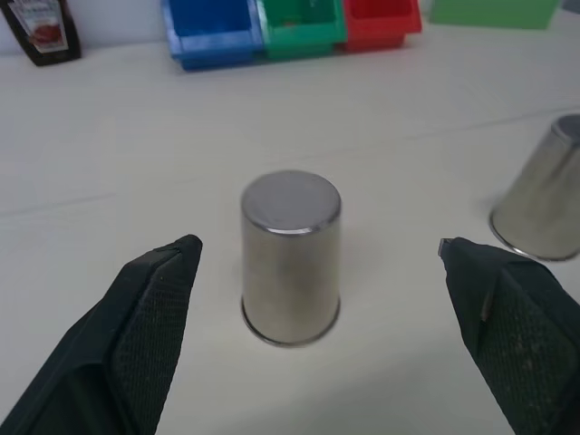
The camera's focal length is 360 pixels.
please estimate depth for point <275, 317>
roughly 7.0 inches
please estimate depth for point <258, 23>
roughly 17.8 inches
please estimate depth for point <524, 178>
roughly 8.4 inches
